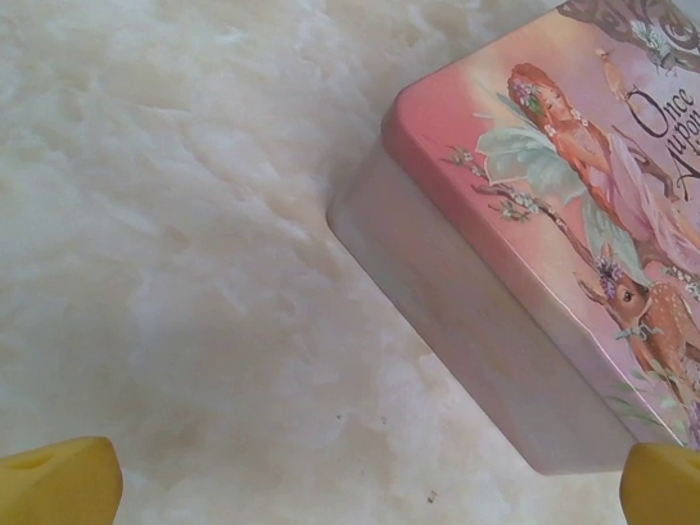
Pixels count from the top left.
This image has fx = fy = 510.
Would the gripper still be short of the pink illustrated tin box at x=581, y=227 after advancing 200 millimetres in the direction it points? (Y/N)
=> N
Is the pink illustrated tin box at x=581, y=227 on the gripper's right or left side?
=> right
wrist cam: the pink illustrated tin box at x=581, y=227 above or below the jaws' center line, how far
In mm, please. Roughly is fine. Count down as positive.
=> -7
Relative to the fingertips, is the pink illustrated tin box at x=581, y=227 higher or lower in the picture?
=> higher
